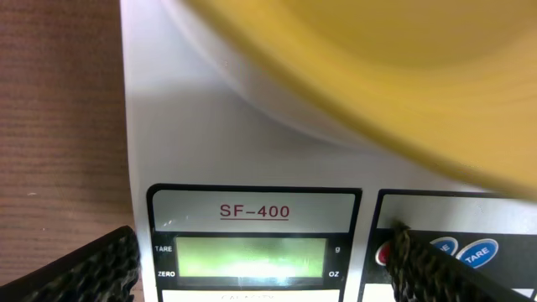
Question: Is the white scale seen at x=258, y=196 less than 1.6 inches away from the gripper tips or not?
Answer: yes

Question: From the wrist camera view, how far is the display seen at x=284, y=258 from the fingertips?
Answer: 0.7 centimeters

